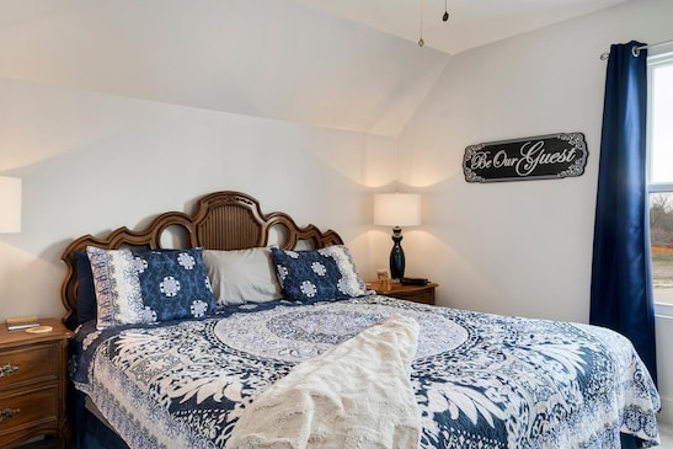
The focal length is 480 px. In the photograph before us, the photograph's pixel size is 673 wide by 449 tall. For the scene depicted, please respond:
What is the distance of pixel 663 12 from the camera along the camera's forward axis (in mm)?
3041

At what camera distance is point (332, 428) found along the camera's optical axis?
1.15 m

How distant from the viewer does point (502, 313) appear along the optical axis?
3.82 metres

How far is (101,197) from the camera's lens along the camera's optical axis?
288cm

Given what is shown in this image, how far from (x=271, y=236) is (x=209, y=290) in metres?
1.02

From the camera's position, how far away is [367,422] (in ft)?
3.84

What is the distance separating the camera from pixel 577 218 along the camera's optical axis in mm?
3407

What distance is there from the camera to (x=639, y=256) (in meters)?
3.02

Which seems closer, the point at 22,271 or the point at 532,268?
the point at 22,271

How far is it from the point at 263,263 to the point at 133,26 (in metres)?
1.62

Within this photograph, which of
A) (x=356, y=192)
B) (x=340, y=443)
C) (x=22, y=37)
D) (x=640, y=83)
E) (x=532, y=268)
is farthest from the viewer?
(x=356, y=192)

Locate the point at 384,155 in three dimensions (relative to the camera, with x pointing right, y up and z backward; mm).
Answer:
(447, 648, -4537)

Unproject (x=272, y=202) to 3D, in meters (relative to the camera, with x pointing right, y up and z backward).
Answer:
(-0.50, 0.17, -3.72)

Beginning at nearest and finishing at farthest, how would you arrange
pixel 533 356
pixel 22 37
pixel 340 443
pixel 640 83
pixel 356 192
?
pixel 340 443 → pixel 533 356 → pixel 22 37 → pixel 640 83 → pixel 356 192

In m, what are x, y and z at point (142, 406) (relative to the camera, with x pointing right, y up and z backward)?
(-0.70, -0.65, -1.68)

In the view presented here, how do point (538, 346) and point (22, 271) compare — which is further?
point (22, 271)

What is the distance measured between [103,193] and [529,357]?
2504 mm

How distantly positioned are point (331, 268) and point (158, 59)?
1.75 m

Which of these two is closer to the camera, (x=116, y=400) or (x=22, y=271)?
(x=116, y=400)

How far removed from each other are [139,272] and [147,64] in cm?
129

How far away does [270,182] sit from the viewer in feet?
12.2

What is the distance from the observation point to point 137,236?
2957 millimetres

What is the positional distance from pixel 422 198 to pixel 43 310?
10.2 feet
